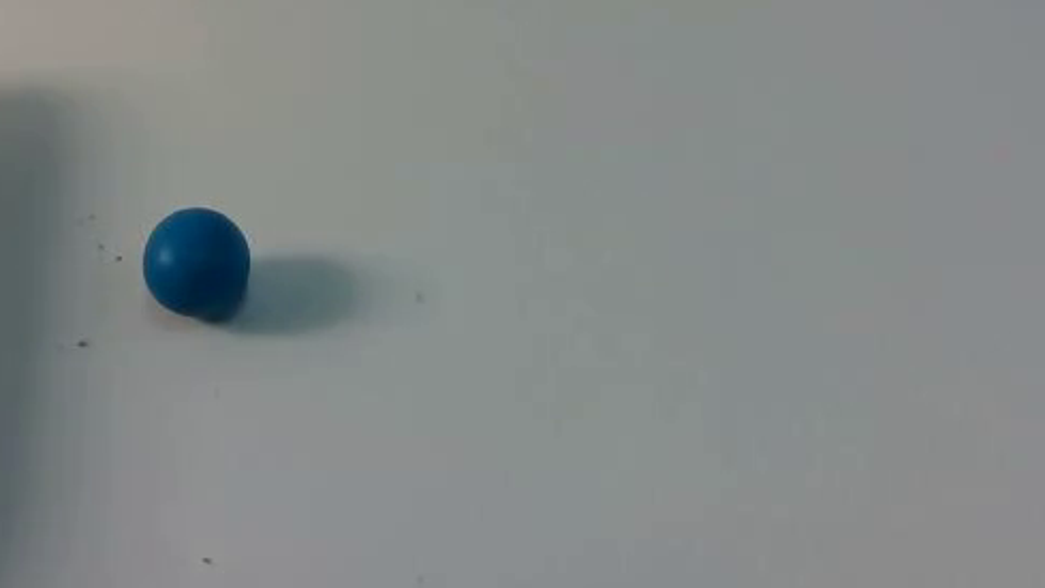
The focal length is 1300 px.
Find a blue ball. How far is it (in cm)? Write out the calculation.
Position in the image: (197, 259)
Edges: (144, 252), (249, 273)
Size in the image = √((249 − 144)² + (273 − 252)²) = 107 px
Real size ≈ 4.0 cm
Depth = focal length × real size / size in the image = 1300 × 4.0 / 107 = 48.6 cm
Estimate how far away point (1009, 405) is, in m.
0.44
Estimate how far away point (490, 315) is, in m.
0.50
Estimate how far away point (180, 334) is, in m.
0.51
